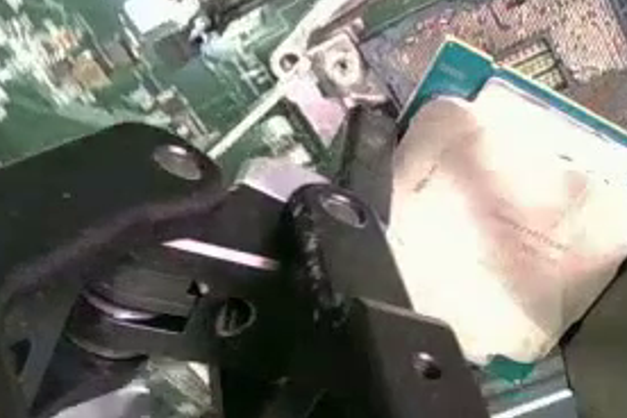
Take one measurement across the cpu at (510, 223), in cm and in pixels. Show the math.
Real size ≈ 4.3 cm
Opposite edges: (393, 155), (609, 280)
Size in pixels = √((609 − 393)² + (280 − 155)²) = 250 px
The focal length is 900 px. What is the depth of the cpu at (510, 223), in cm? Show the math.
Distance = focal length × real size ÷ size in pixels = 900 × 4.3 ÷ 250 = 15.5 cm
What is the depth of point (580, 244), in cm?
15.1
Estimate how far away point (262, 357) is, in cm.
11.2
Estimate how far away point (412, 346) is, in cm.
9.1
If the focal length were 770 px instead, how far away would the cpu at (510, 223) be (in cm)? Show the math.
Distance = focal length × real size ÷ size in pixels = 770 × 4.3 ÷ 250 = 13.2 cm
